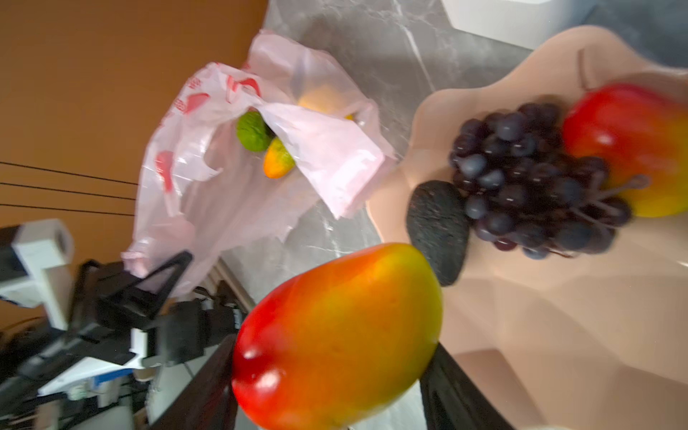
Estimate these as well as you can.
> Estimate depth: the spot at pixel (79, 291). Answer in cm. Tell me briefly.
I'd say 23.6 cm.
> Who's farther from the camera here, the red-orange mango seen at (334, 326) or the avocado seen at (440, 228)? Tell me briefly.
I'd go with the avocado.
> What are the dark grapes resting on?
The pale, wavy-edged plate
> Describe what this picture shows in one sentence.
A gripper holds a red and yellow mango near a pale, wavy-edged plate of fruit, with a plastic bag of more produce and another robot arm nearby.
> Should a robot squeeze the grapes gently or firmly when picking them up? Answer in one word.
Gently
